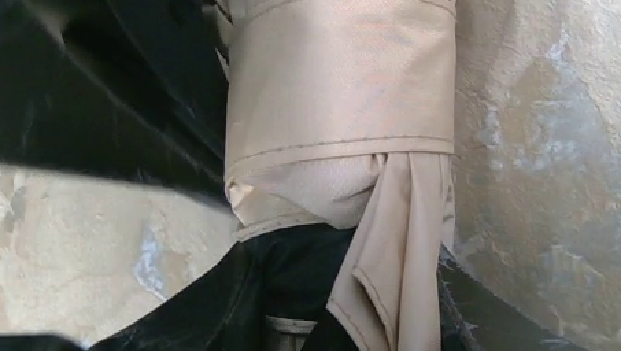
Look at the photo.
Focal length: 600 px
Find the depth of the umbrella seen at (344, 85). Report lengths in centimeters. 10.3 centimeters
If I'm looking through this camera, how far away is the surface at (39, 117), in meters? 0.085 meters
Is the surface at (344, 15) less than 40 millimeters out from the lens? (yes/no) no
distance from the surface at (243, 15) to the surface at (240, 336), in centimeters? 5.9 centimeters
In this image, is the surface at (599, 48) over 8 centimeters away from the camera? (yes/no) yes
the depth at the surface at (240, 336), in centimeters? 8.3 centimeters
